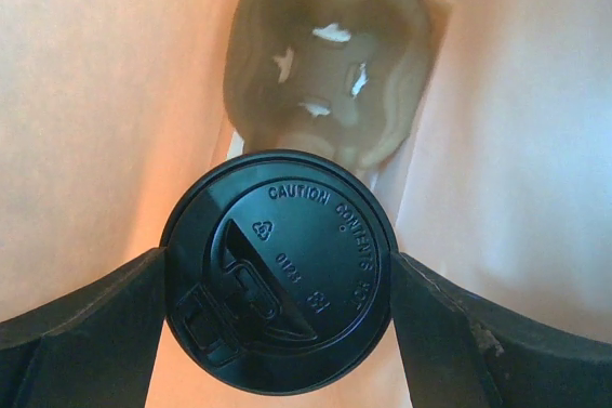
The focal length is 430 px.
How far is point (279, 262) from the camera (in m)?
0.144
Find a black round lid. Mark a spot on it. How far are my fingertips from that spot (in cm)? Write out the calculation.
Where the fingertips would meet: at (279, 260), depth ≈ 14.9 cm
Black round lid: at (278, 240), depth ≈ 14.4 cm
Ahead = object depth − fingertip depth = 14.4 − 14.9 = -0.5 cm
Right of the fingertips ≈ 0.0 cm
Down from the fingertips ≈ -0.7 cm
Distance = √(ahead² + right² + down²) = √((-0.5)² + 0.0² + (-0.7)²) = 0.9 cm
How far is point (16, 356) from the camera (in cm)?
6.4
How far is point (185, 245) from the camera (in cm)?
14.2
